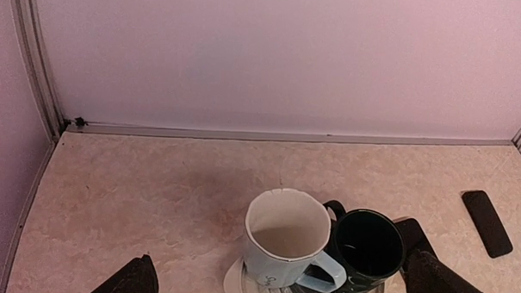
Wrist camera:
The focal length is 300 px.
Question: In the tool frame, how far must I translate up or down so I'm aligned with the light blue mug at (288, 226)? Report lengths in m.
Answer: Down: 0.154 m.

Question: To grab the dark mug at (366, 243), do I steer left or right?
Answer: Right.

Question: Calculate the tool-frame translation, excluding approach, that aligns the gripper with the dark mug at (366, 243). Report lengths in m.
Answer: Right: 0.112 m and down: 0.199 m.

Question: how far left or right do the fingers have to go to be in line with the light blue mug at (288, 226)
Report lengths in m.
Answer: Right: 0.013 m.

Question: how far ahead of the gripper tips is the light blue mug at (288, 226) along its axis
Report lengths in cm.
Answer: 17.9 cm.

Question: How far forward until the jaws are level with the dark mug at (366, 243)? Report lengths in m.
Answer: 0.187 m.

